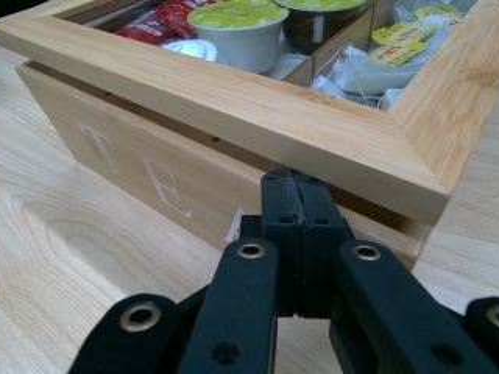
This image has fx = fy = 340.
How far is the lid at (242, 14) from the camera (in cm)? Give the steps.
Actual size: about 5.2 cm
Edges: (189, 14), (287, 14)
Size in the image = 287 - 189 = 98 px
Distance from the camera = focal length * actual size / size in the image = 340 * 5.2 / 98 = 18.0 cm
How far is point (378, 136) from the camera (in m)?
0.080
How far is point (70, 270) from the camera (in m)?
0.184
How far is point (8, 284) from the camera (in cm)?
18.2
